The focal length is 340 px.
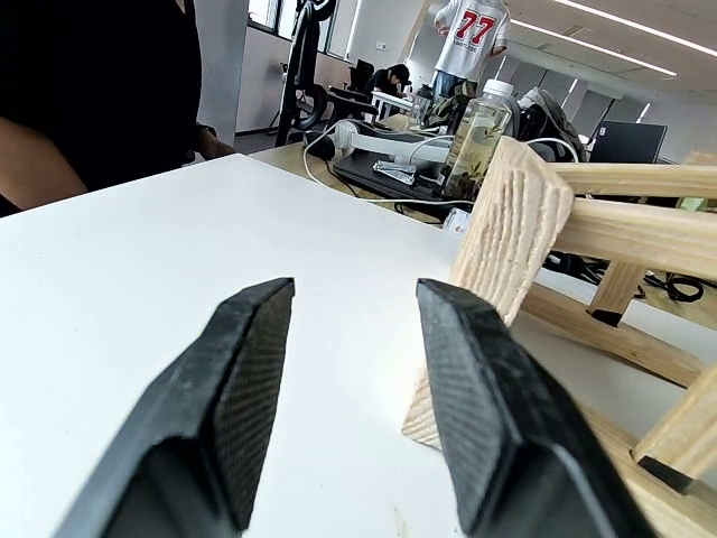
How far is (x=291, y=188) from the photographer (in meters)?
0.505

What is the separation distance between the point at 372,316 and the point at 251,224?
176 millimetres

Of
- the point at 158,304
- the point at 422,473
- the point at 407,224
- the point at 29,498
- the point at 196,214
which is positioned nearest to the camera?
the point at 29,498

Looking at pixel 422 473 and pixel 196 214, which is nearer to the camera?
pixel 422 473

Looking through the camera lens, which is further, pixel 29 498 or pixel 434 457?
pixel 434 457

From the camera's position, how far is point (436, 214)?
586 mm

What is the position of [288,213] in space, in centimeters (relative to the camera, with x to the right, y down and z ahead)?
(-8.4, -8.0, 41.5)

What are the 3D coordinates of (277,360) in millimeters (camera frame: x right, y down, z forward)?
(-19, 20, 82)

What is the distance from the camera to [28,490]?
0.125 m

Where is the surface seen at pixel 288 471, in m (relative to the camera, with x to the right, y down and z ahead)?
(-0.032, 0.089, 0.157)

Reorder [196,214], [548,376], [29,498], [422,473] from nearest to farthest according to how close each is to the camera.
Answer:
[548,376]
[29,498]
[422,473]
[196,214]

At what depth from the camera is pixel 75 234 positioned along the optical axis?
0.267 meters

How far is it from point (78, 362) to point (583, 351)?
392mm

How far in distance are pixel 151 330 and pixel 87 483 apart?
0.182 m

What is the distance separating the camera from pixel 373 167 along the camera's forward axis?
65.7cm

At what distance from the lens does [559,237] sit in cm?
14.1

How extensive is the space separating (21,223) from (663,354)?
1.832 feet

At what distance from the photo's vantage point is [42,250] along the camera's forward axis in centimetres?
24.1

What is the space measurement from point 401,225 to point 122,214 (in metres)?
0.335

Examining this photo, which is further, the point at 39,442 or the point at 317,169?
the point at 317,169

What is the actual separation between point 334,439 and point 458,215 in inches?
16.14

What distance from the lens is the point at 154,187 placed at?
0.376 meters

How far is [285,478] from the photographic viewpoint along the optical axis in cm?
15.4
